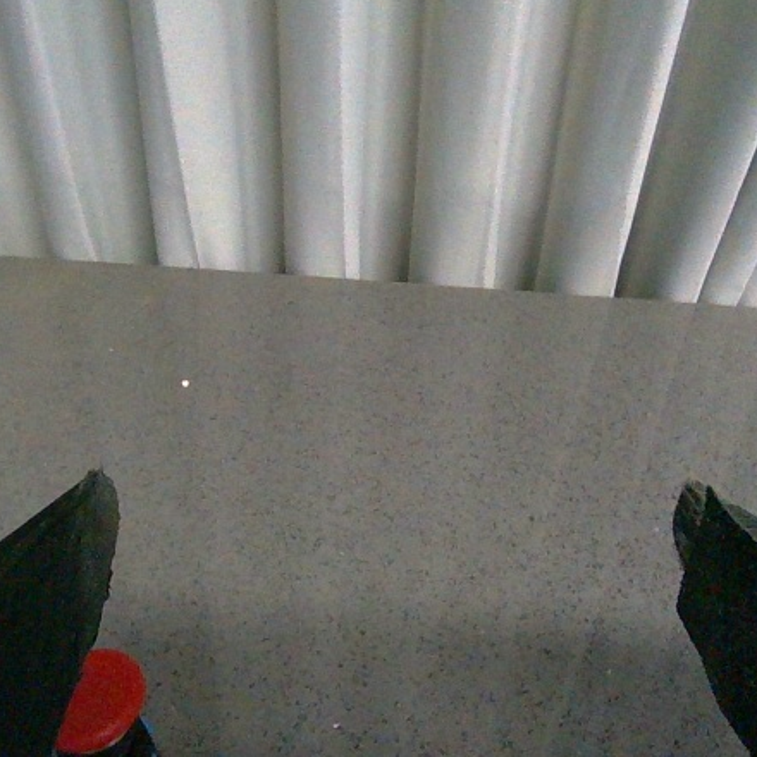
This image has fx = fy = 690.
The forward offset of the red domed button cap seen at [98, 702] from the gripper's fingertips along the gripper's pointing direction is 0.06m.
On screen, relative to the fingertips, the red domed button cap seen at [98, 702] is lower.
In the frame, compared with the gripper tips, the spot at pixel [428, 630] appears lower.
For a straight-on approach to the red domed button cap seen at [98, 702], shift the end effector 0.09m to the left and 0.15m down.
